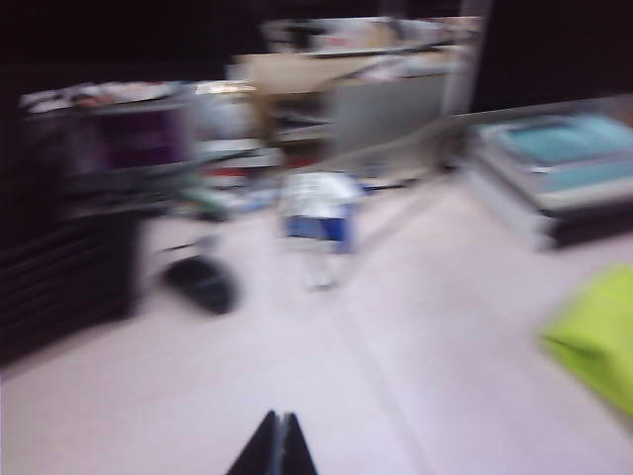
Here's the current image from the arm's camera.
pixel (x=42, y=319) distance from lens ... 0.47 metres.
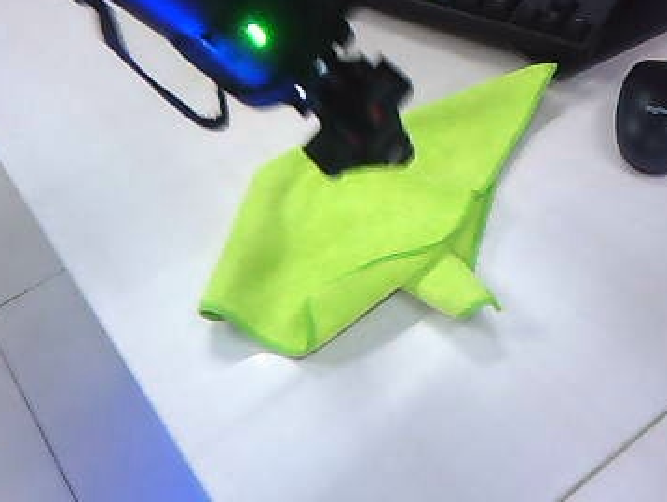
the rag at (x=367, y=234) distance from lens ... 0.55 metres.
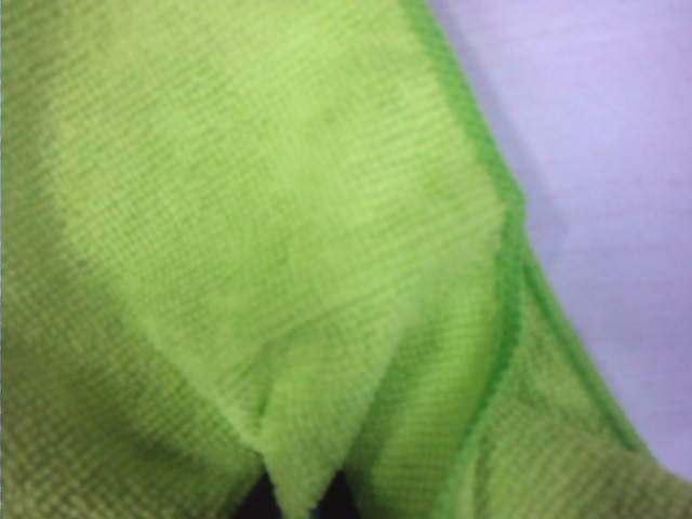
the rag at (x=271, y=216) distance from lens ... 0.08 metres.
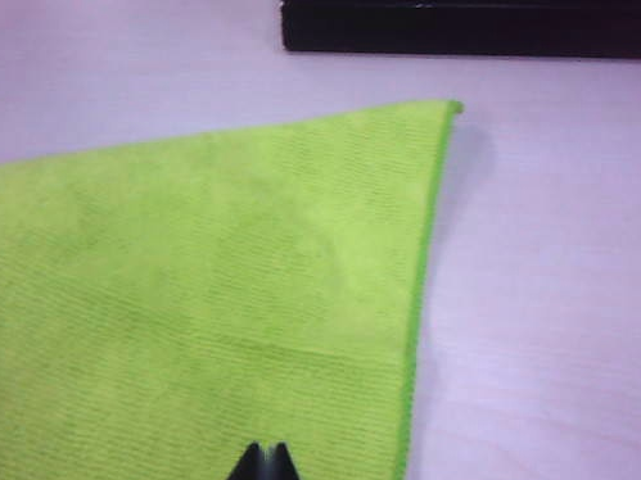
the rag at (x=161, y=303) distance from lens ... 0.21 metres.
